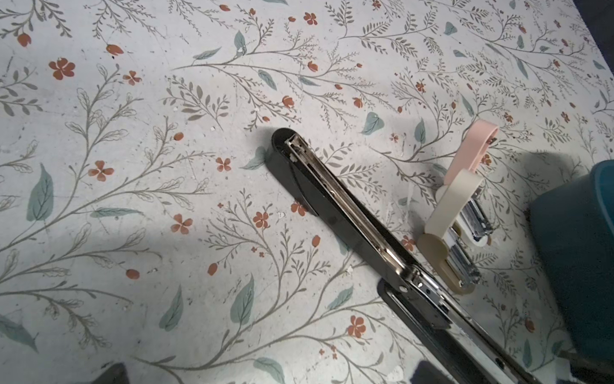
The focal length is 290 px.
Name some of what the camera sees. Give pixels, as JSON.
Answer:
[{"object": "teal tray", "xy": [613, 246]}]

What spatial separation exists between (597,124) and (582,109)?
0.030 m

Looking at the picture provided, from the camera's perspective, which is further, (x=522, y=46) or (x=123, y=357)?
(x=522, y=46)

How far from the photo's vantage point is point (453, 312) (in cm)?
21.8

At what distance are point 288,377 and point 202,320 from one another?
0.222 feet

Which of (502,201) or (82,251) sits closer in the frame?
(82,251)

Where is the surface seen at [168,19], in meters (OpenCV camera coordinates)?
(-0.121, -0.138, 0.244)

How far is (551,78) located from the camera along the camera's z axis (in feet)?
1.640

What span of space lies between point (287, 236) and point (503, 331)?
0.219m

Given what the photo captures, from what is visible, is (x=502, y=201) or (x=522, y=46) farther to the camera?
(x=522, y=46)

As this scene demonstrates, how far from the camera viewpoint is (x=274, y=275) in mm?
204

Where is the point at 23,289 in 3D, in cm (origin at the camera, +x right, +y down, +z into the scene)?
(-15.9, 5.1, 13.8)

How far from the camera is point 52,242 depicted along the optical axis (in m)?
0.151

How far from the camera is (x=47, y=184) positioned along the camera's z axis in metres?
0.161

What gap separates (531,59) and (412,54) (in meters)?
0.244

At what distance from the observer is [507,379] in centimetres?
23.7

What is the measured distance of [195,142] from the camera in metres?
0.214

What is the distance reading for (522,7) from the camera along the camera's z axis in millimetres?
549
